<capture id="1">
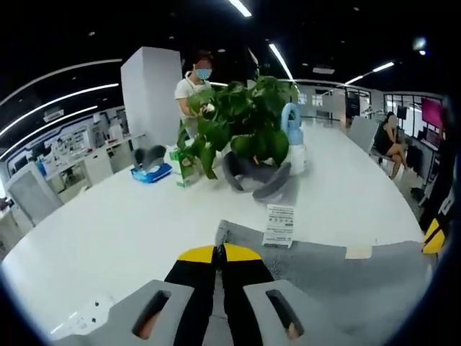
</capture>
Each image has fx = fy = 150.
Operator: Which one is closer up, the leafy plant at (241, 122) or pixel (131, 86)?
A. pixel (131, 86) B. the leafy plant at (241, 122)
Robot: B
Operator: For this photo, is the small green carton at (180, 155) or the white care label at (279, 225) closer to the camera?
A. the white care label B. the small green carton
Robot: A
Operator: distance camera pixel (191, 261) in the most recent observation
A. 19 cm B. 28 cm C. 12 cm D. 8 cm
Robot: D
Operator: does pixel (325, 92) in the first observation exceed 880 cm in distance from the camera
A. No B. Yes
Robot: A
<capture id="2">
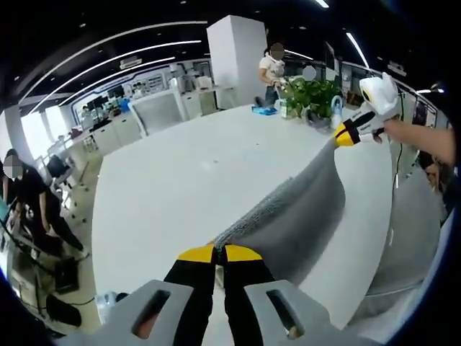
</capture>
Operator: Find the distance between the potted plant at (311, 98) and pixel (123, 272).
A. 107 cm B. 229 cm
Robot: A
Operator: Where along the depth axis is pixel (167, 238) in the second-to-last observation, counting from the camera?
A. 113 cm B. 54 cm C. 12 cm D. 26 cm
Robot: D
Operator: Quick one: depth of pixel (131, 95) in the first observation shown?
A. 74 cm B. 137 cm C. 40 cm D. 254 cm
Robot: D
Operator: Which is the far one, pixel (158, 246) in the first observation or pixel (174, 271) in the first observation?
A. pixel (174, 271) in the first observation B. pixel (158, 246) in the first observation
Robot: B
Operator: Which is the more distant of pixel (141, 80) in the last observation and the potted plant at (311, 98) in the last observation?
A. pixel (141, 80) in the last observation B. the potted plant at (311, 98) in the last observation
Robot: A
